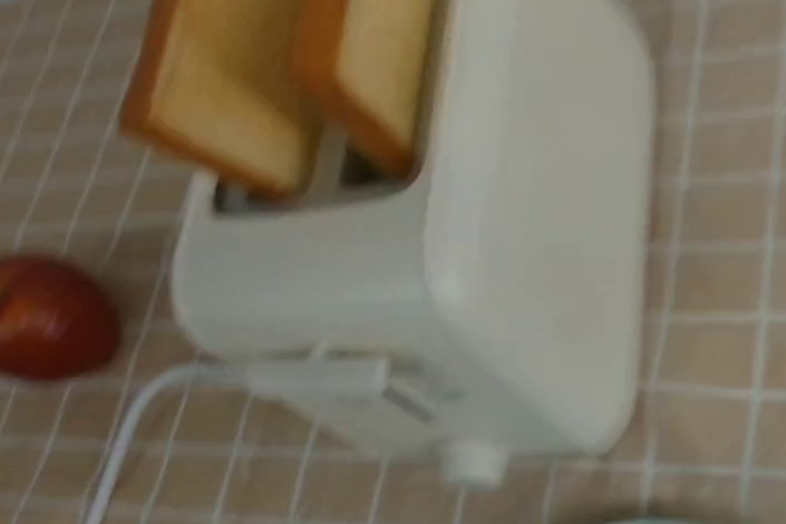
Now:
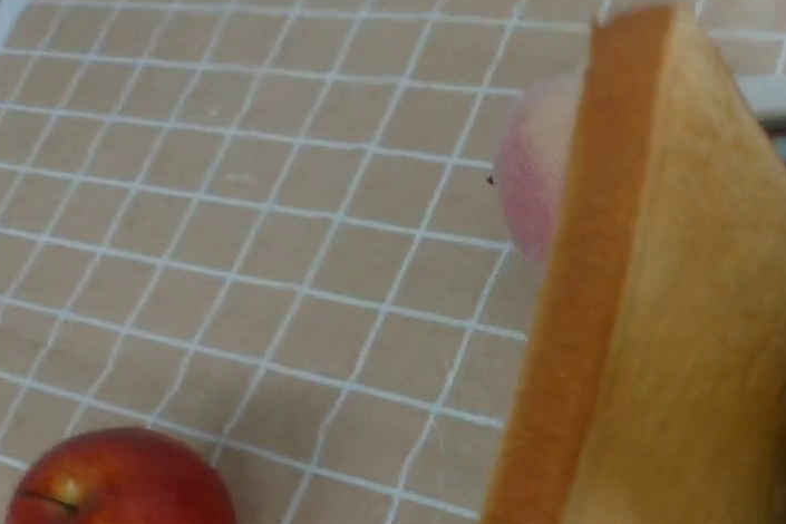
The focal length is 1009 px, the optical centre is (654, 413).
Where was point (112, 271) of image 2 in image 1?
[18, 180]
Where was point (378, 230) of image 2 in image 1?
hidden
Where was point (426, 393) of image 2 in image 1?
hidden
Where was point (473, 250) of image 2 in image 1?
hidden
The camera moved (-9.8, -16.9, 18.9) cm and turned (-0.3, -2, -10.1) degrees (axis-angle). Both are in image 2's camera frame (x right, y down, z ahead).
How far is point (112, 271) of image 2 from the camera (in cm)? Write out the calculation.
Match in image 1: (18, 180)
Lens distortion: small
Without the rotation = (18, 180) rotated by (0.3, 2, 10.1) degrees = (115, 76)
Parallax in y = 76 - 271 = -195 px
Pixels from centre = 76 - 413 = -337 px
Depth = (focal length * move down - pixels from centre * move ahead) / parallax = (1009 * (-16.9) - (-337) * 18.9) / (-195) = (-17052.1 - (-6369.3)) / (-195) = -10682.8 / (-195) = 54.8 cm
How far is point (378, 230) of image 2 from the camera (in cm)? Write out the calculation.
Match in image 1: hidden, so can't triangulate
Depth by eye: about 49.9 cm
